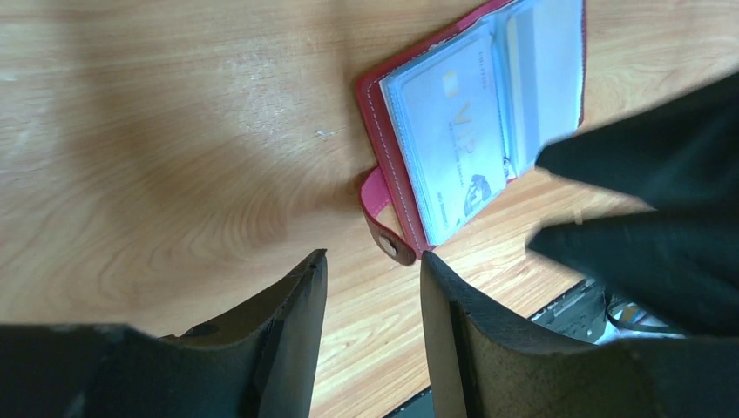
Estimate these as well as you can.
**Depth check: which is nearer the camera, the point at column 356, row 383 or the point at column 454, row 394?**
The point at column 454, row 394

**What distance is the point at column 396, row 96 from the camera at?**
6.1 inches

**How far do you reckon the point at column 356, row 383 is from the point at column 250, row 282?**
4.2 inches

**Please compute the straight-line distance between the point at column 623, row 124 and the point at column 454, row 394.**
4.5 inches

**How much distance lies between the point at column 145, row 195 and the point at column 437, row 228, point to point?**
5.2 inches

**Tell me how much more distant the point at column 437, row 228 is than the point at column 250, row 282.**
1.6 inches

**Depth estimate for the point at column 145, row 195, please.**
4.9 inches

